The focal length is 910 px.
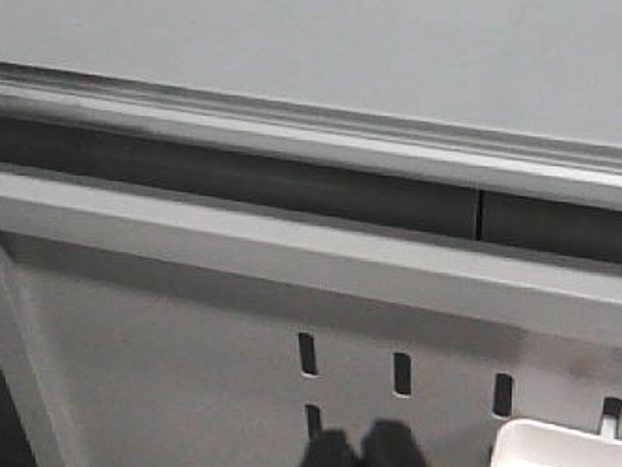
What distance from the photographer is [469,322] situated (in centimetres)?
32.7

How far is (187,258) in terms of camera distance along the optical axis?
13.59 inches

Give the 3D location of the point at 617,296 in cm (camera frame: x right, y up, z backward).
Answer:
(9.8, -2.0, -28.8)

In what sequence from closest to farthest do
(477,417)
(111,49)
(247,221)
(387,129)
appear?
(387,129), (111,49), (247,221), (477,417)

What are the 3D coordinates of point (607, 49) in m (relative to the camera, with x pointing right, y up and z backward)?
(0.080, 0.050, -0.244)

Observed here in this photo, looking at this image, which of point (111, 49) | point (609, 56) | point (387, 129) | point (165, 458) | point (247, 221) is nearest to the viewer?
point (609, 56)

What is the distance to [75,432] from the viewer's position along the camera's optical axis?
1.502ft

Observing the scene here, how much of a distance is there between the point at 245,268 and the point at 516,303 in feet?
0.327

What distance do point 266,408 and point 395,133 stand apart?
0.163m

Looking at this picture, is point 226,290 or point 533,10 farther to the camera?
point 226,290

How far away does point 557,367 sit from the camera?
32.6cm

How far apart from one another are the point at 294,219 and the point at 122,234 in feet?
0.225

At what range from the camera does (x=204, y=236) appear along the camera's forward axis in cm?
33.5

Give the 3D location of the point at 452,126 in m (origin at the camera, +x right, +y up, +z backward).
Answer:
(0.043, 0.033, -0.276)

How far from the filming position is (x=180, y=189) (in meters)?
0.344

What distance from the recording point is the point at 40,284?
1.307 feet

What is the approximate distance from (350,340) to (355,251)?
0.175 feet

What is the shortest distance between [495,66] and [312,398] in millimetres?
180

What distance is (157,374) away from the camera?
0.410 meters

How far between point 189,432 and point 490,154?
223 millimetres

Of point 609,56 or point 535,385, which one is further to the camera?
point 535,385

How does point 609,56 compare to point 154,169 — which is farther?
point 154,169

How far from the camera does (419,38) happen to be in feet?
0.861
